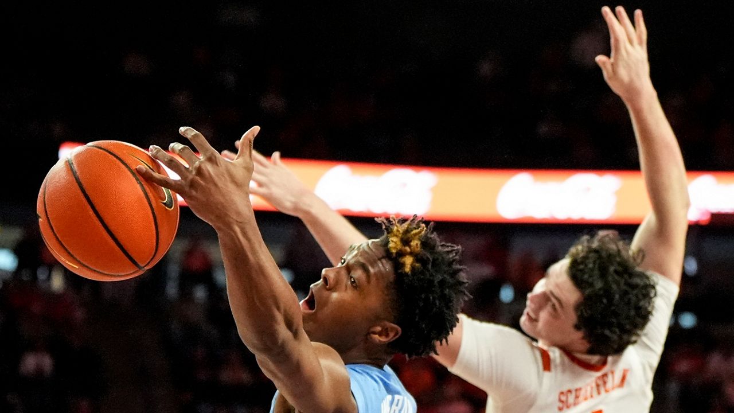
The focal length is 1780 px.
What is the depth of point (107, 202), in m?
3.217
